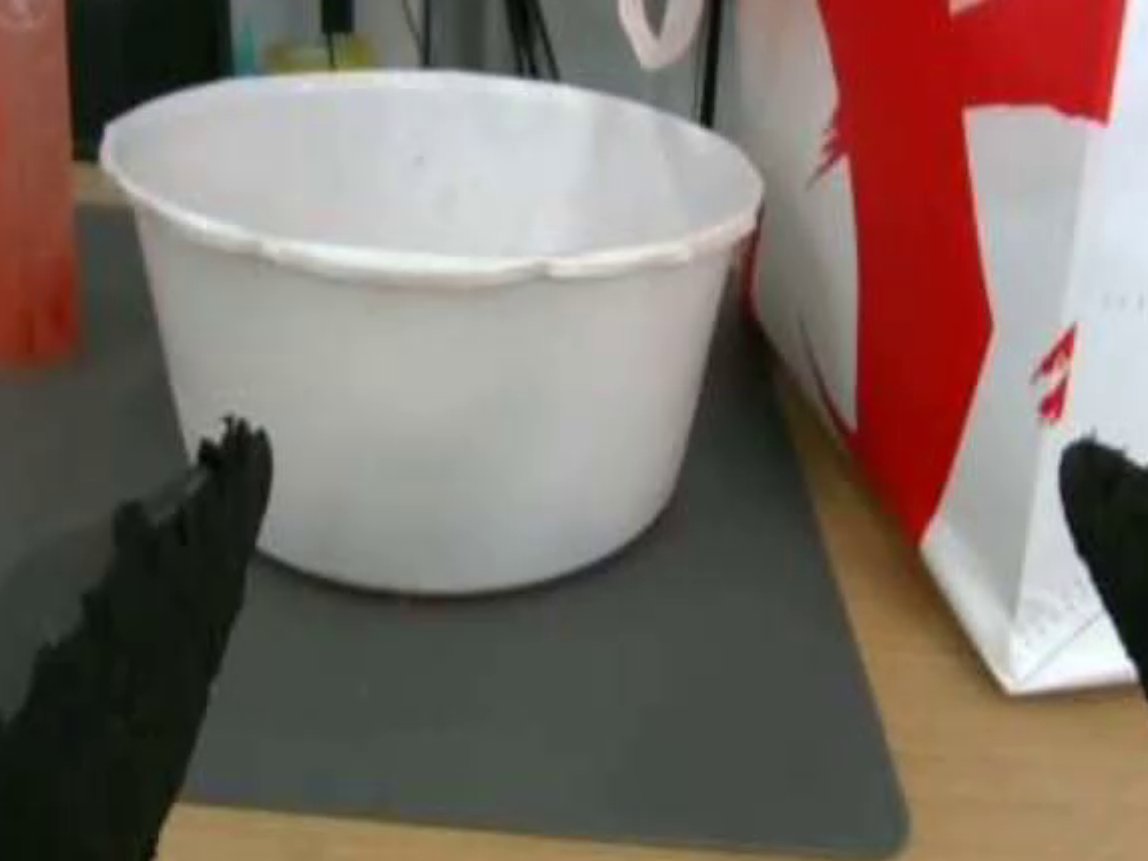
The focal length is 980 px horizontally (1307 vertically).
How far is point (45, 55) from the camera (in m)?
0.399
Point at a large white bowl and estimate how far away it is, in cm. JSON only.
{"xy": [448, 281], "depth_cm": 26.4}
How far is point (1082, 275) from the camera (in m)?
0.252
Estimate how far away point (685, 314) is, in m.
0.313
